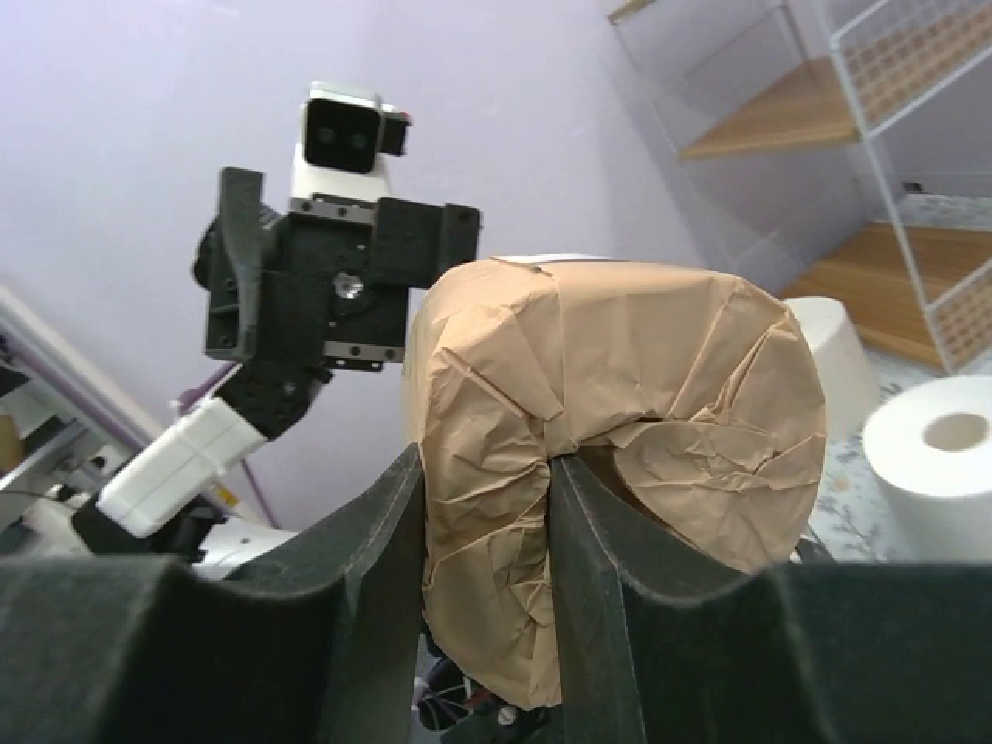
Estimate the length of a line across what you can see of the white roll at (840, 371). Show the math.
Physical size: about 12.9 cm
Endpoints: (817, 297), (858, 428)
Size in pixels = sqrt((858 - 817)^2 + (428 - 297)^2) = 137 px
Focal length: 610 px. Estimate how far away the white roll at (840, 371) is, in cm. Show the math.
Distance from the camera = focal length * physical size / size in pixels = 610 * 12.9 / 137 = 57.4 cm
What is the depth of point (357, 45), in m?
0.687
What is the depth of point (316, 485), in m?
0.849
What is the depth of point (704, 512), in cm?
13.7
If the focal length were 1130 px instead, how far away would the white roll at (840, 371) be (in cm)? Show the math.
Distance from the camera = focal length * physical size / size in pixels = 1130 * 12.9 / 137 = 106.4 cm
